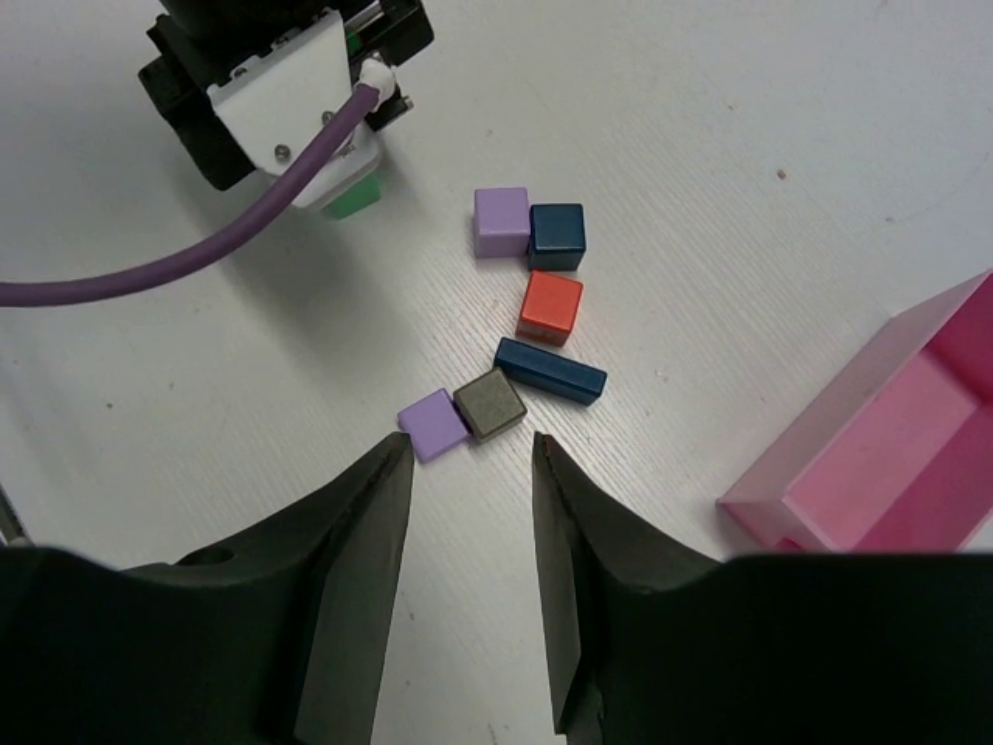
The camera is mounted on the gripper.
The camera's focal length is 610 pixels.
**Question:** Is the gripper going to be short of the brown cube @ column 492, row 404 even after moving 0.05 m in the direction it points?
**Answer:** yes

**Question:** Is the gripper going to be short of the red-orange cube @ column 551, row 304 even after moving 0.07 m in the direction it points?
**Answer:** yes

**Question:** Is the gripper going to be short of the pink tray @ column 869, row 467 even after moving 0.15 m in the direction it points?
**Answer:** no

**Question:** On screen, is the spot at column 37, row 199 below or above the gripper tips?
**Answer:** above

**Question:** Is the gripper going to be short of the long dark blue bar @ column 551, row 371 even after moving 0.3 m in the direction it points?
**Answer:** no

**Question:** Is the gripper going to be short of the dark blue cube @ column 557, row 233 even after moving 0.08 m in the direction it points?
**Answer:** yes

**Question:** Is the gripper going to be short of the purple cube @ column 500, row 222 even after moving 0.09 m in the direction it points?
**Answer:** yes

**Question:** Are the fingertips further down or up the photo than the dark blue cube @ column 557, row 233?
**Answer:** down

